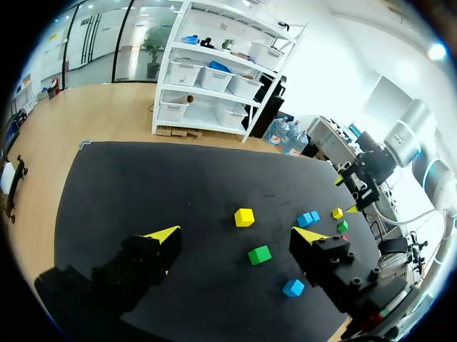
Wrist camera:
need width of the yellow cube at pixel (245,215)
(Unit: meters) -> 0.040
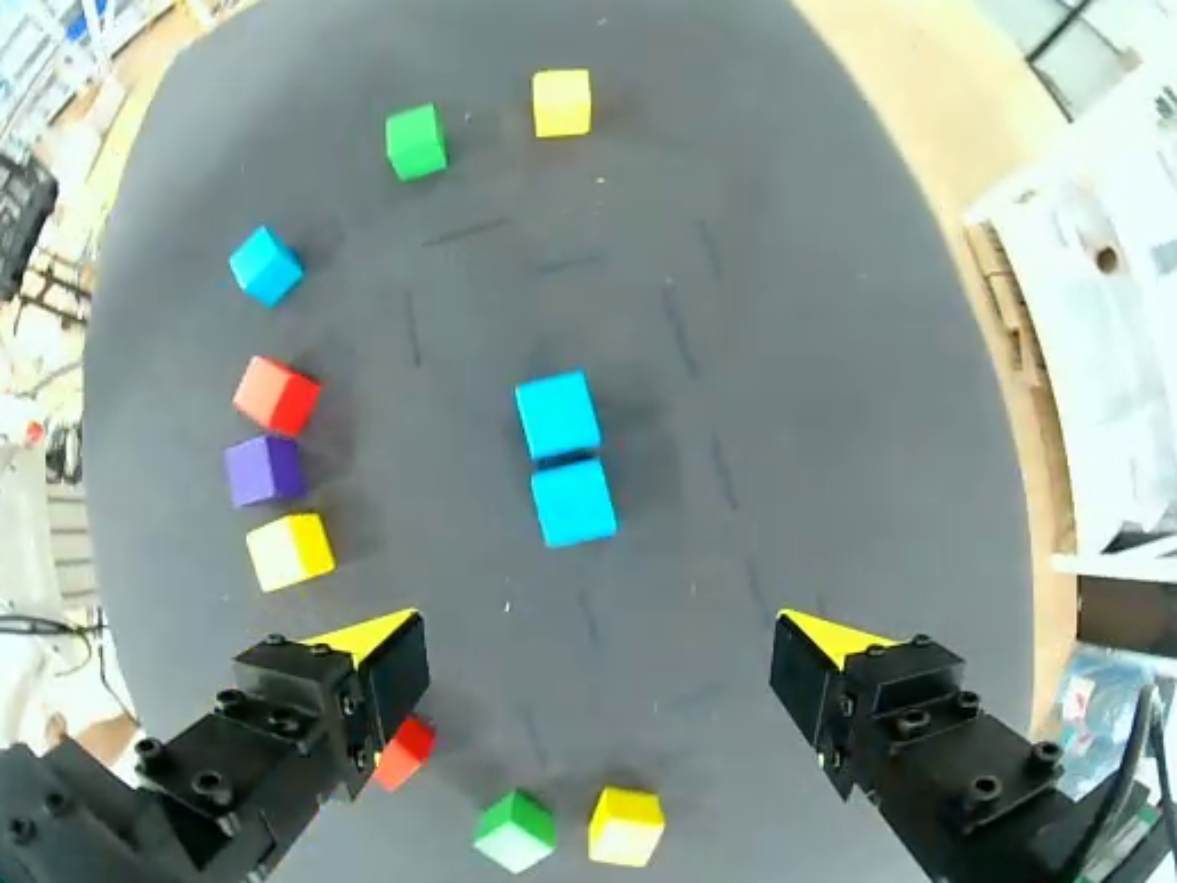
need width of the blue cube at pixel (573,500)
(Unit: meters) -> 0.030
